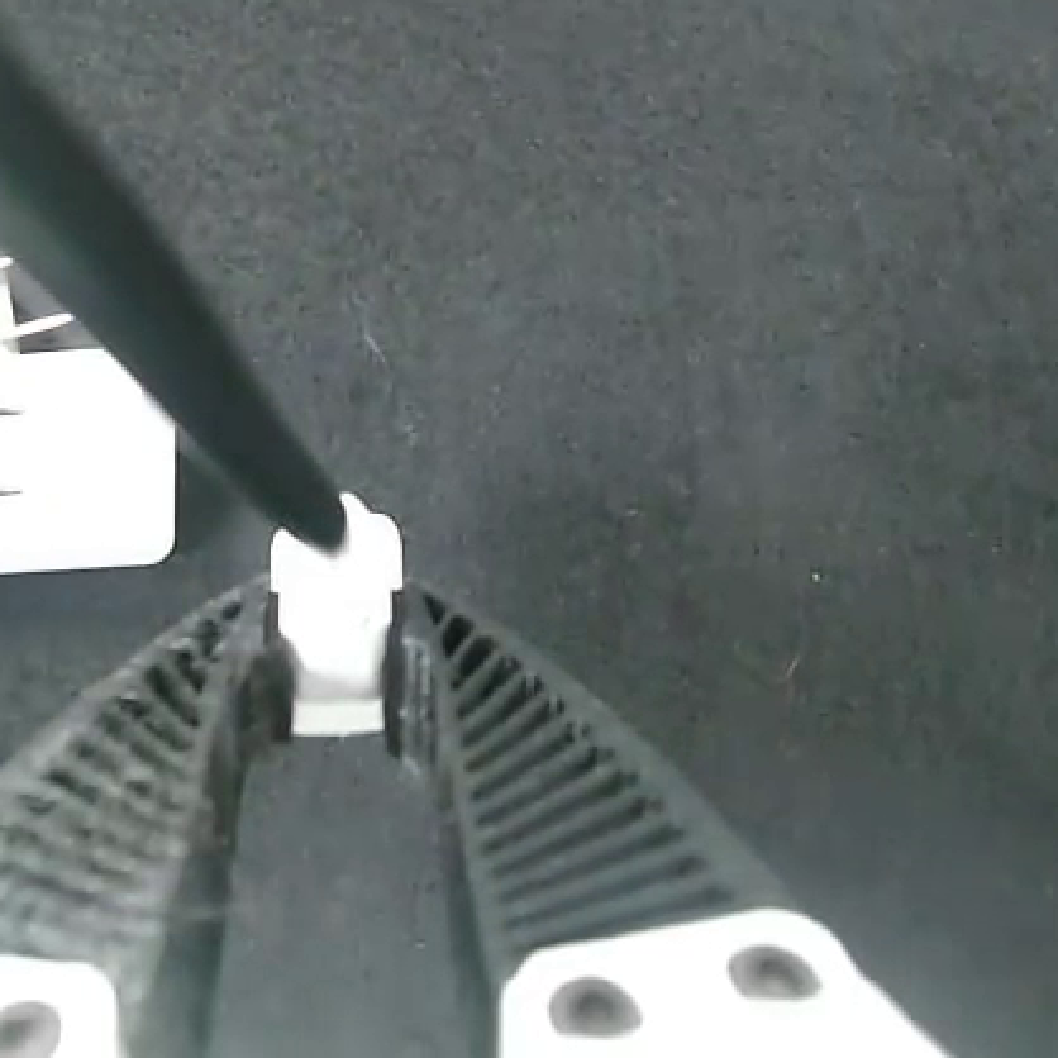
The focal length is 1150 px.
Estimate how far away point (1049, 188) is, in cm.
20.3
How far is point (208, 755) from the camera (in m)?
0.098
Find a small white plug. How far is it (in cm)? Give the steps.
Location: (332, 603)
Edge pixels: (279, 615), (393, 615)
Apparent size = 393 − 279 = 114 px
True size ≈ 1.2 cm
Distance = focal length × true size / apparent size = 1150 × 1.2 / 114 = 12.1 cm
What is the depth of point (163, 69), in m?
0.202
